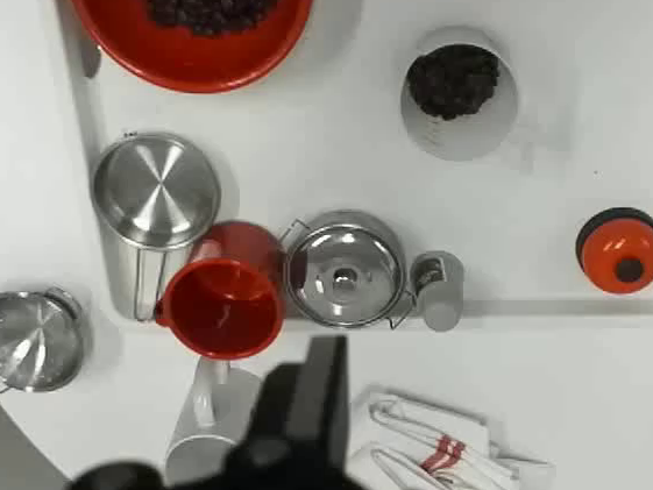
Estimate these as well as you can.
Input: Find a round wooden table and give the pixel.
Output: I can't spot any round wooden table.
